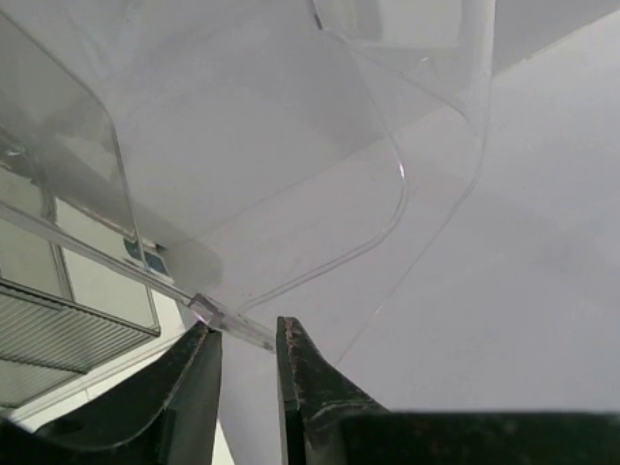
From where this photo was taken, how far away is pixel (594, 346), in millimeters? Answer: ~673 mm
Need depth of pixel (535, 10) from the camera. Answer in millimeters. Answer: ~732 mm
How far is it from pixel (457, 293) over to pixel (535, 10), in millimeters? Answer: ~381 mm
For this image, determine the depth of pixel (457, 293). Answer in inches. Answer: ~29 in
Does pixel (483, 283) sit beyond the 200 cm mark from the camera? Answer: No
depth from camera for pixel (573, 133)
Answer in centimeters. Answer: ~76 cm
